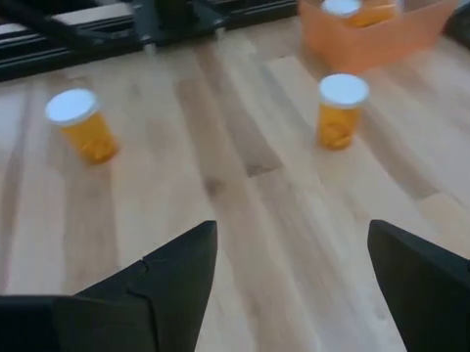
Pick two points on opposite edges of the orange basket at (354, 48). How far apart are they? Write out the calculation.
Actual size ≈ 18.9 cm
Edges: (304, 37), (438, 37)
Size in the image = 438 − 304 = 134 px
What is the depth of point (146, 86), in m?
0.421
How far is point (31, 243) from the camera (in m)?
0.283
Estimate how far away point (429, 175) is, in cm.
31.3
